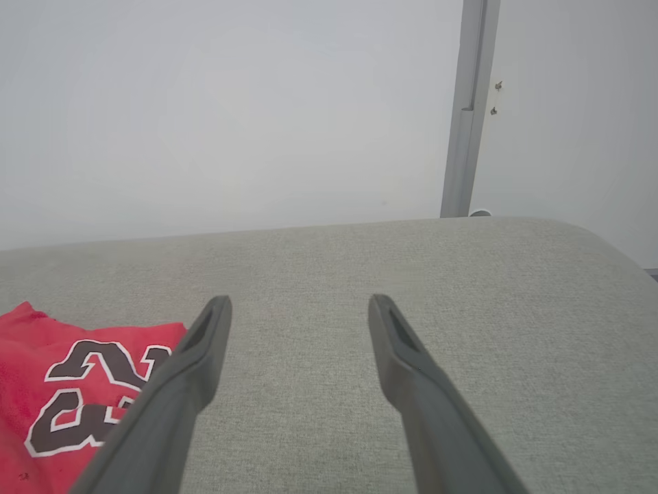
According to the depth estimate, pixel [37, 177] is 58.1 cm from the camera.
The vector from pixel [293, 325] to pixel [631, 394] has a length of 23.8 cm.
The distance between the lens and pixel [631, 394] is 23.4 cm.
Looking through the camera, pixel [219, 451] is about 21.2 cm away.
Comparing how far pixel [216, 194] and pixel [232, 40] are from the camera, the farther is pixel [216, 194].
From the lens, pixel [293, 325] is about 29.3 cm away.
